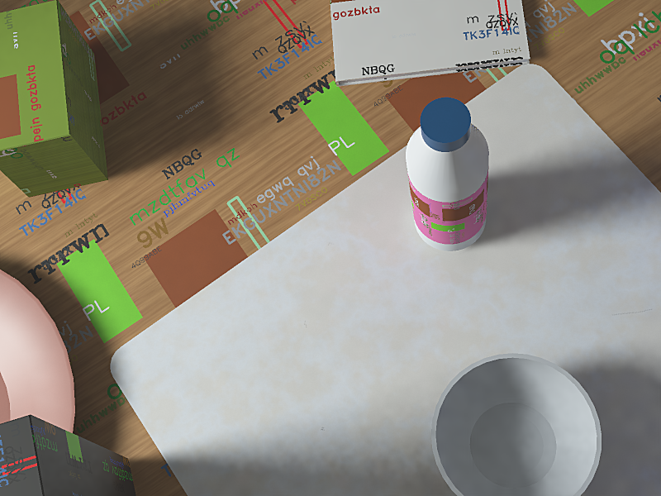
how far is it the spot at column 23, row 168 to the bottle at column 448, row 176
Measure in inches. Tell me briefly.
That's roughly 12.9 inches.
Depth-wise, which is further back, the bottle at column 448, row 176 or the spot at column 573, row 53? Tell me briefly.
It's the spot at column 573, row 53.
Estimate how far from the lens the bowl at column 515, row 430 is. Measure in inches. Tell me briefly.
Close to 27.2 inches.
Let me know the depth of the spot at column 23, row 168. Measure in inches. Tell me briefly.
Around 29.8 inches.
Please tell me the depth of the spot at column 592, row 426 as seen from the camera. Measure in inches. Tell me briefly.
I'd say 25.6 inches.
